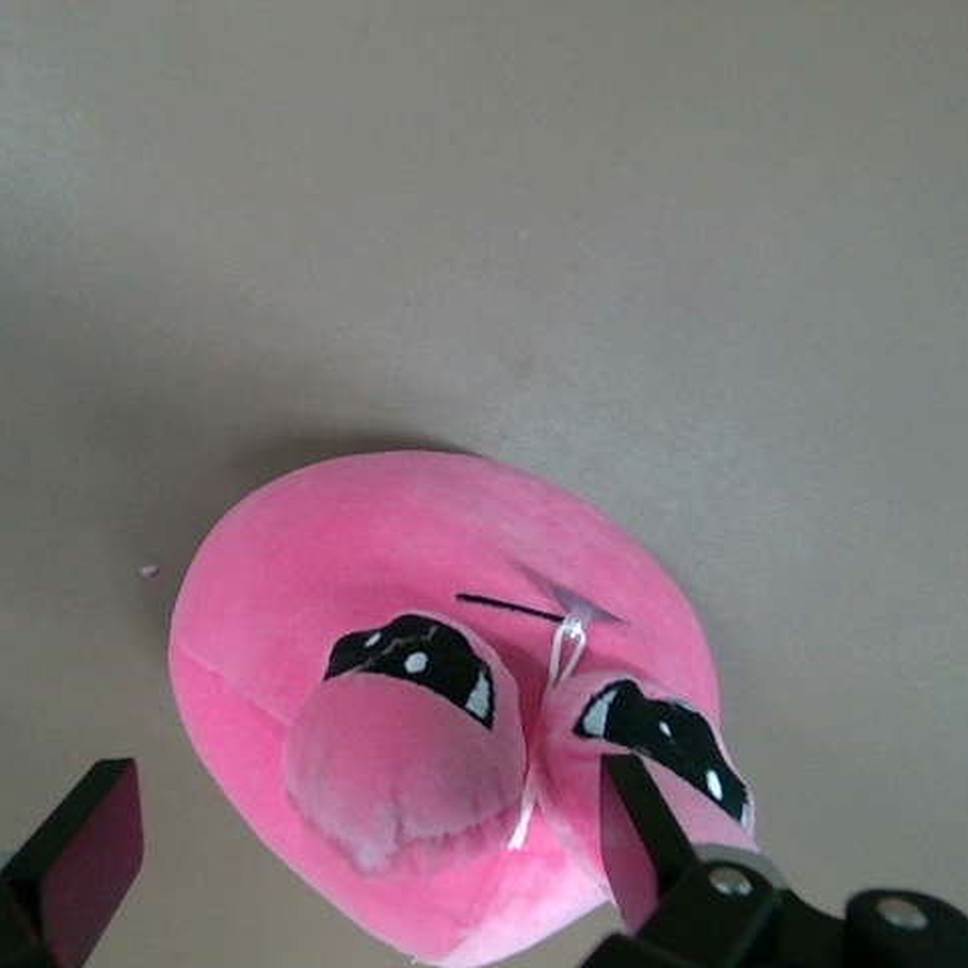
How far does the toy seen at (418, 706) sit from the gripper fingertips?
Distance from the claw tips to the toy seen at (418, 706) is estimated at 19 millimetres.
